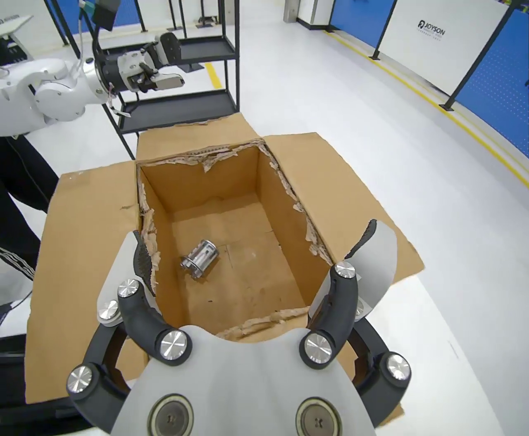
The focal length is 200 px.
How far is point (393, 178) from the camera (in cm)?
144.0
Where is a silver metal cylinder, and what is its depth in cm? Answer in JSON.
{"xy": [204, 253], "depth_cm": 37.7}
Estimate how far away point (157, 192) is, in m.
0.40
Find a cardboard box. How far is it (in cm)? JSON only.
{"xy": [282, 206], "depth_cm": 35.9}
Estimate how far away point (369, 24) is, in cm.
264.2
